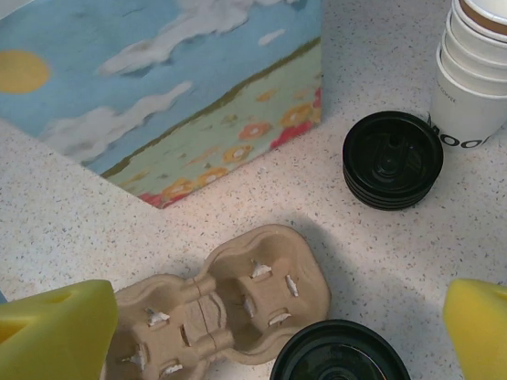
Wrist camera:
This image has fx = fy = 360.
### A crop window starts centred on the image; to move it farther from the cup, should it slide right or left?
left

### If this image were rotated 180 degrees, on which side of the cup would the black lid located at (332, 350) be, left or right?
right

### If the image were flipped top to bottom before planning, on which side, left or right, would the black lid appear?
right

